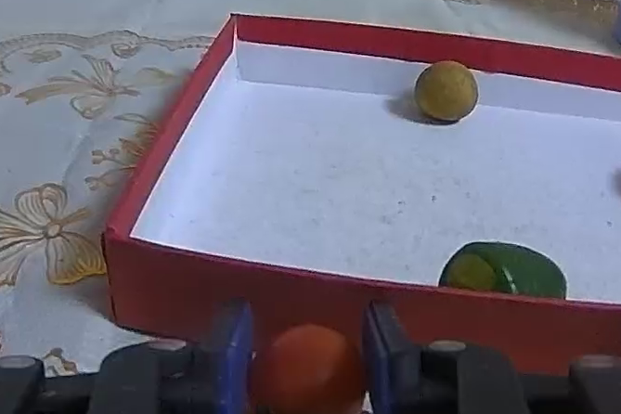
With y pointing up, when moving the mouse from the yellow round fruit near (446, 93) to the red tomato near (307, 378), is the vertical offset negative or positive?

negative

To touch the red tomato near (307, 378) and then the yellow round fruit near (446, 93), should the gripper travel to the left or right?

right

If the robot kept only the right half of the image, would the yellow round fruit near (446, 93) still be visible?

yes

